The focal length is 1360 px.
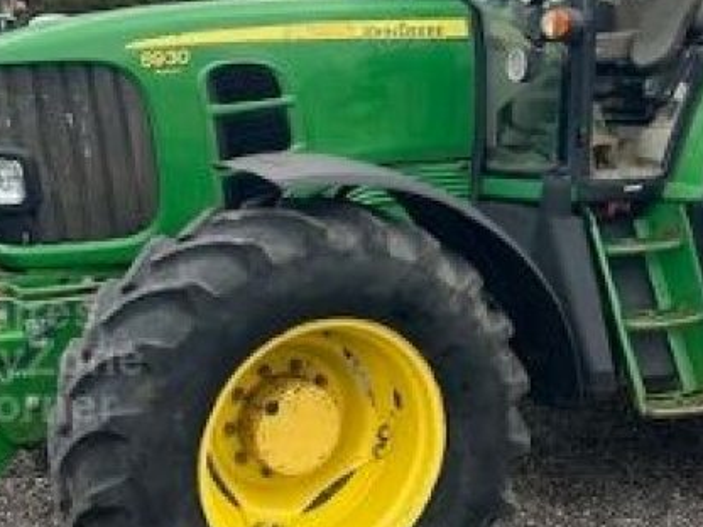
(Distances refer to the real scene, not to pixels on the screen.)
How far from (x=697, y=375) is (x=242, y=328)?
1683mm

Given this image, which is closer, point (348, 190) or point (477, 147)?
point (348, 190)

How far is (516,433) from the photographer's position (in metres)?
3.75

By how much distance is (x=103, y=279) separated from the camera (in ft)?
13.6

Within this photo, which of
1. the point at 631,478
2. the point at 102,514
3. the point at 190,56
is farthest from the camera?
the point at 631,478

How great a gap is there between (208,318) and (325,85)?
111cm

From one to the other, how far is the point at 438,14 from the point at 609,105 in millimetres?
751

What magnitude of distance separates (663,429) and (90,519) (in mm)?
2833

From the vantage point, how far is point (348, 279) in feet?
11.5

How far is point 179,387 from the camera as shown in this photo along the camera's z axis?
3.35 m

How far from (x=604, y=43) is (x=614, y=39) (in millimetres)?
55

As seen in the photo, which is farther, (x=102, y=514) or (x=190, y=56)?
(x=190, y=56)

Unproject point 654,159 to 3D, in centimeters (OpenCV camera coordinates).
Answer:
(102, -35, 451)

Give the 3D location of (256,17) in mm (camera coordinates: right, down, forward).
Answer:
(-292, -753, 4149)

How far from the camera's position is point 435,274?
3624mm

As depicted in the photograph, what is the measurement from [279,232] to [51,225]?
1.01m

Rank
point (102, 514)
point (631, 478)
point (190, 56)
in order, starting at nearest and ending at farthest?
point (102, 514), point (190, 56), point (631, 478)

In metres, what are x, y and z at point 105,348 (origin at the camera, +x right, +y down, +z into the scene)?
(-0.59, 0.20, 3.35)

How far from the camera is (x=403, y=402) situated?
12.4ft

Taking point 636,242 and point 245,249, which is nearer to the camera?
point 245,249

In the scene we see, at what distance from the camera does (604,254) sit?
14.1ft

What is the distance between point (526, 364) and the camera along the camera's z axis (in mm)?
4265

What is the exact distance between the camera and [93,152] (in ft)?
13.5
